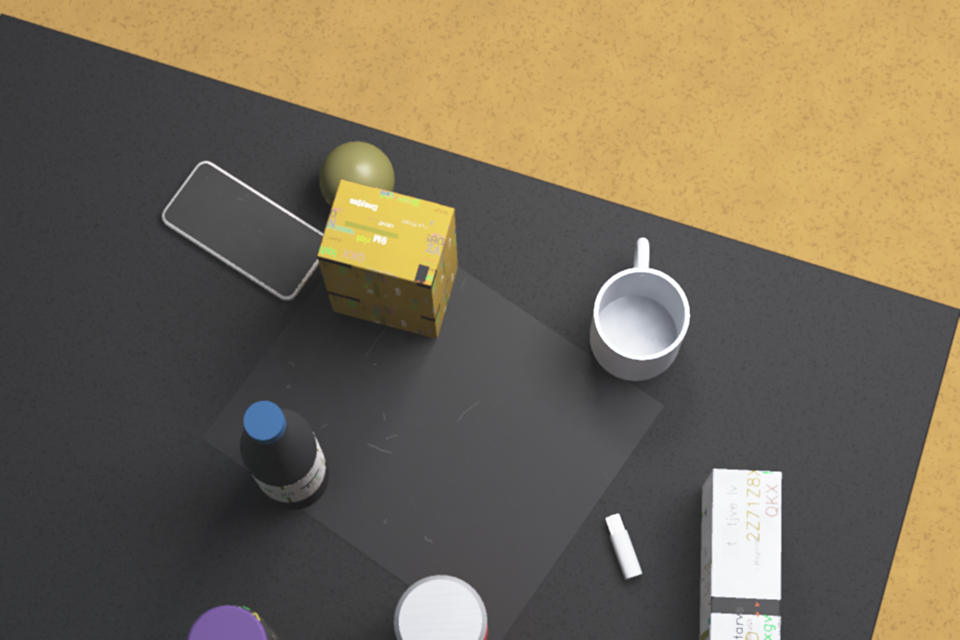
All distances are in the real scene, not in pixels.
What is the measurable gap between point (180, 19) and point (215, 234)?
116.5cm

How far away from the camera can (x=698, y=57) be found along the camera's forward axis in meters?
2.750

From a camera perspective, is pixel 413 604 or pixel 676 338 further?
pixel 676 338

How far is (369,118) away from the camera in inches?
107.41

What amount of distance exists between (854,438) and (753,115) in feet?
3.801

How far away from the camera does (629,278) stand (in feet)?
5.301

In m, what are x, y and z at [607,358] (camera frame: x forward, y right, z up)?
(1.620, 0.110, -0.033)

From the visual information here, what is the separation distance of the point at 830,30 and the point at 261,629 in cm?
160.7

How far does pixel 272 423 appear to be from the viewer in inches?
55.54

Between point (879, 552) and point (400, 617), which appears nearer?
point (400, 617)

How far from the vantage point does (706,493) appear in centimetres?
159.4

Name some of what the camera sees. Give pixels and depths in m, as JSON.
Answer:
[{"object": "mug", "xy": [638, 321], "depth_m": 1.665}, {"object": "bottle", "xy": [283, 456], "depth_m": 1.465}]

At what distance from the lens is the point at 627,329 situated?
5.455ft

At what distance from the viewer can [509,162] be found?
8.889ft

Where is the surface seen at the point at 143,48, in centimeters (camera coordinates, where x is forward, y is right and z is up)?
(275.9, -49.4, 39.9)

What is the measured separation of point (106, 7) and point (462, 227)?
1266 mm

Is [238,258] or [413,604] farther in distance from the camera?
[238,258]

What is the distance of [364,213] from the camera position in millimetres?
1519
